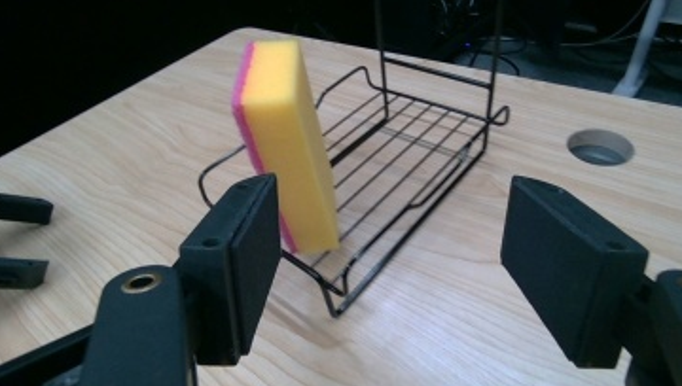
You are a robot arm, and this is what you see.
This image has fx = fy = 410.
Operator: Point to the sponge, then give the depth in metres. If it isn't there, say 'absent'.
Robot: <290, 144>, 0.20 m
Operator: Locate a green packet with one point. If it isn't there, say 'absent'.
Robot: absent
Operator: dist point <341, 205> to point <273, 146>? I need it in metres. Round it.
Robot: 0.14 m or so.
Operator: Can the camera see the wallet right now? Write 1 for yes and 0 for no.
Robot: 0
